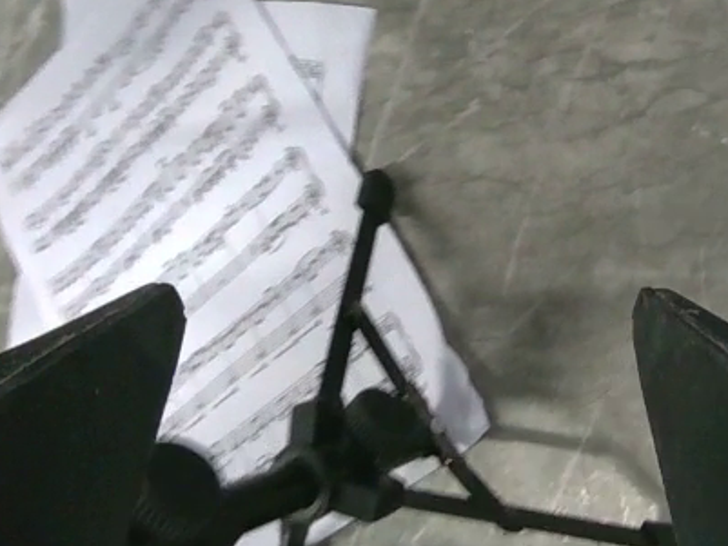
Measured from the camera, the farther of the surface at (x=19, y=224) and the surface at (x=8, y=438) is the surface at (x=19, y=224).
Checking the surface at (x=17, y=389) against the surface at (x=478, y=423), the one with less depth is the surface at (x=17, y=389).
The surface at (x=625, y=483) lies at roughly 27.2 cm from the camera.
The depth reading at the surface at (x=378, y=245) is 32.4 cm.
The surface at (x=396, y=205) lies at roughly 32.3 cm from the camera.
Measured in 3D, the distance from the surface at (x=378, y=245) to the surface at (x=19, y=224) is 24.5 cm.
